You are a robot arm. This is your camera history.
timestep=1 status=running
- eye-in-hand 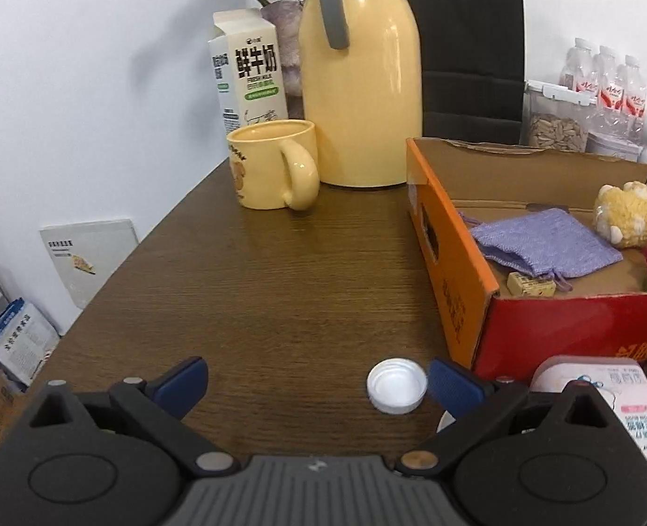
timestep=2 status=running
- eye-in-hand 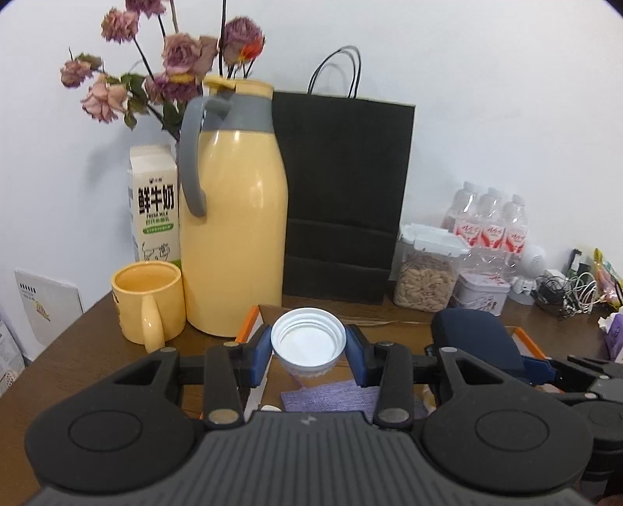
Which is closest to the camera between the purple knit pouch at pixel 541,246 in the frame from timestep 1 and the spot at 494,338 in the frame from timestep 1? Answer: Should be the spot at 494,338 in the frame from timestep 1.
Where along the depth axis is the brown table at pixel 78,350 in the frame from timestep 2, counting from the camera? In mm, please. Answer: Depth: 269 mm.
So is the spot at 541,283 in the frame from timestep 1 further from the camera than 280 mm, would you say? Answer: No.
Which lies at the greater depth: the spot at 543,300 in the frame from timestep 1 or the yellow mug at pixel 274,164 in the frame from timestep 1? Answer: The yellow mug at pixel 274,164 in the frame from timestep 1 is further away.
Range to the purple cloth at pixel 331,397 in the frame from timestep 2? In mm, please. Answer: Estimated at 267 mm.
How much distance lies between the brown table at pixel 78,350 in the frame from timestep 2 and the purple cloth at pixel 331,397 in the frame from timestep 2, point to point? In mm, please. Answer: Roughly 317 mm.
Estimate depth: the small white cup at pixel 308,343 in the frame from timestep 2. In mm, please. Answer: The camera is 134 mm from the small white cup at pixel 308,343 in the frame from timestep 2.
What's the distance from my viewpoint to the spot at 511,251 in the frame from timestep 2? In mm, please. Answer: Around 501 mm.
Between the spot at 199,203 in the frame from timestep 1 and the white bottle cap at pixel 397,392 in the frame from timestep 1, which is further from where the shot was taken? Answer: the spot at 199,203 in the frame from timestep 1
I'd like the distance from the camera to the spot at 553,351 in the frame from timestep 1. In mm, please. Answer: Somewhere near 131 mm.
